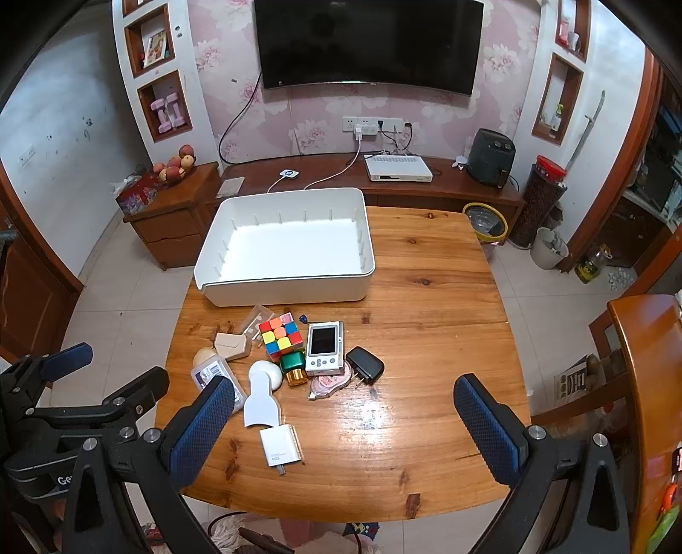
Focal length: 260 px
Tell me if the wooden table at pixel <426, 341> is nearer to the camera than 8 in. No
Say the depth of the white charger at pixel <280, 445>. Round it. Looks like 12 in.
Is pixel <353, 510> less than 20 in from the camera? Yes
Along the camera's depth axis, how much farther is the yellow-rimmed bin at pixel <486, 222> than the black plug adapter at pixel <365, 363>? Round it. About 31 in further away.
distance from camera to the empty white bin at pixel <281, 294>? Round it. 17 in.
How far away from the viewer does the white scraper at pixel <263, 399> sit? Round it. I'd estimate 13 in.
